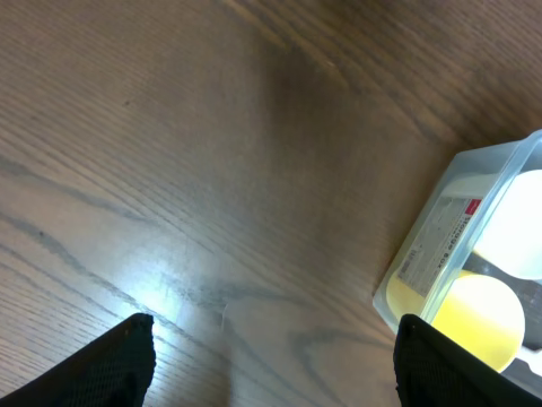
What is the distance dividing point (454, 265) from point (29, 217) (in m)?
0.321

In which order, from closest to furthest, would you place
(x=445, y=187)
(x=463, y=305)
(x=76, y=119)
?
(x=463, y=305)
(x=76, y=119)
(x=445, y=187)

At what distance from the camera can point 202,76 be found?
29.9 cm

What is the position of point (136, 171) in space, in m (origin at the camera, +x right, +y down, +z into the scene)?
(-0.111, -0.027, 0.300)

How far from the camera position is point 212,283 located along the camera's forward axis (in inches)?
12.44

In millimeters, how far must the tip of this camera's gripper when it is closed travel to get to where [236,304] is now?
233

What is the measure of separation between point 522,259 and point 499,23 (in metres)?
0.211

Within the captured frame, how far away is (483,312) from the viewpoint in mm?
253

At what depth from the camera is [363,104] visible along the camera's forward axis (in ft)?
1.033

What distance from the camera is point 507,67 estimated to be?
32.5 cm

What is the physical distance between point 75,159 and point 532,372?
1.522 feet

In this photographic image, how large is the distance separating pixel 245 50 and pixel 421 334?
27.4 cm

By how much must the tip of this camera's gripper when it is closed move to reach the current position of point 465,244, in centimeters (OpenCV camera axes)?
(12.7, -0.7, 14.1)

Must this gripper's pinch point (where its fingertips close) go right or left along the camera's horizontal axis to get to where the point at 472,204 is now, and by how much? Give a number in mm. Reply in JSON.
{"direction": "right", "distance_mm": 139}

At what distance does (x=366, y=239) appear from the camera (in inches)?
12.86

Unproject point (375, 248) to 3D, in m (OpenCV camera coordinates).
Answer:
(0.093, 0.040, 0.328)

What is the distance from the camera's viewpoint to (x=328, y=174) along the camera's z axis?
1.042 feet

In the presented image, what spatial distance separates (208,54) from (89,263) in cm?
19.8

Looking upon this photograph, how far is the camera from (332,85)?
1.018 feet

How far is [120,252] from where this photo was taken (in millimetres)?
305

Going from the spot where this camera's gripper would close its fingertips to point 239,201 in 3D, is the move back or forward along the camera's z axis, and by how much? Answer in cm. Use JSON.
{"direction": "forward", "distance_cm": 21.7}

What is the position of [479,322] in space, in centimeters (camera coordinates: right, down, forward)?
(14.6, 8.4, 25.6)

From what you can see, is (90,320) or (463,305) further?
(90,320)

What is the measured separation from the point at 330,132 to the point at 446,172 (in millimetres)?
111

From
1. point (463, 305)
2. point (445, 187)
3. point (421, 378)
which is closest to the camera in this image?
point (421, 378)

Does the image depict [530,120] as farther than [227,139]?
Yes
